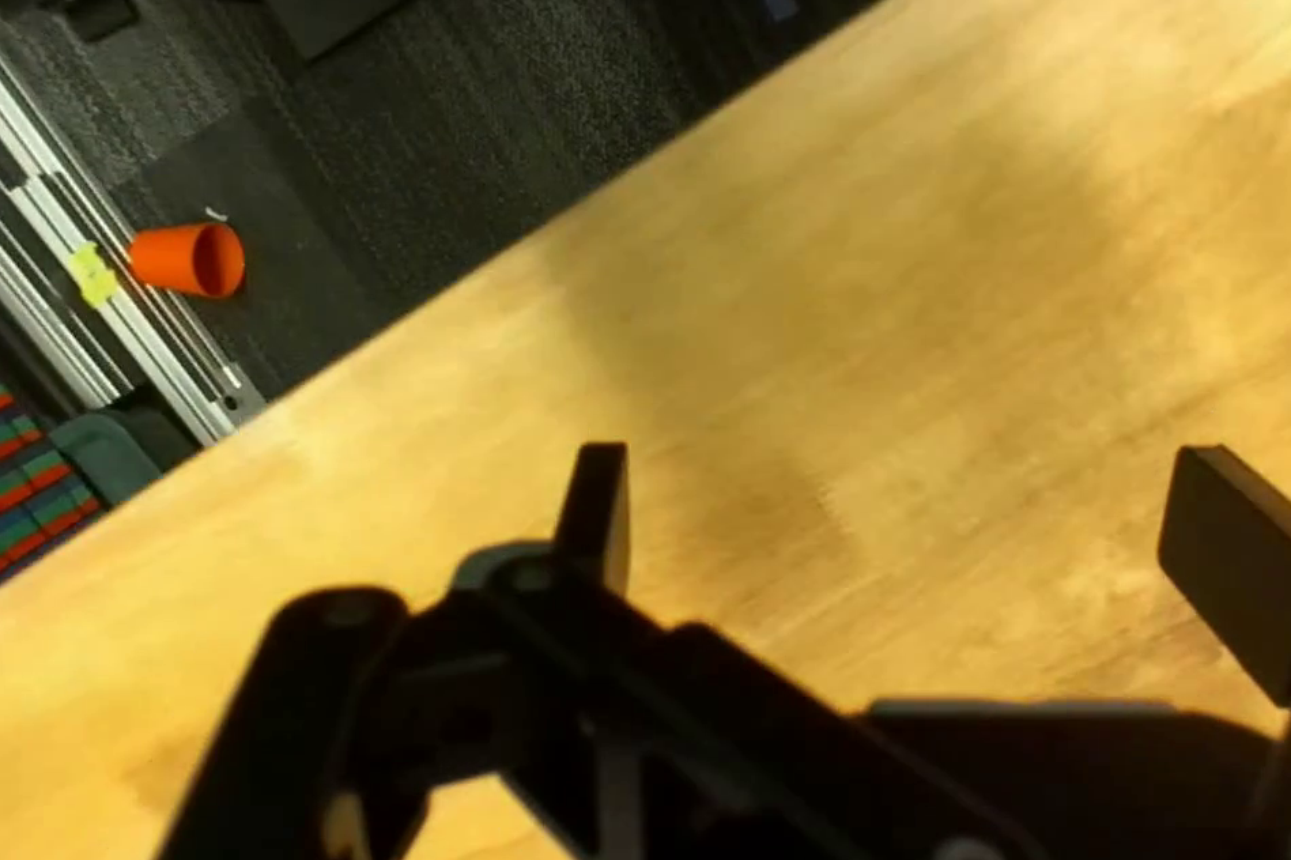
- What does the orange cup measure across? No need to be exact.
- Approximately 0.08 metres.
